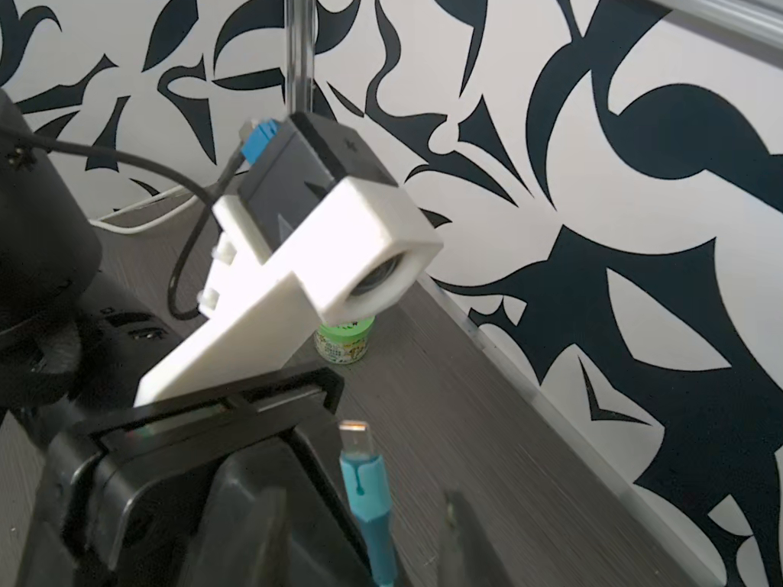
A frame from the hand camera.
[request] sideways offset the teal plug near (362, 478) vs gripper
[reply] left 6 millimetres
[request] Camera-to-teal plug near (362, 478) range?
[reply] 116 millimetres
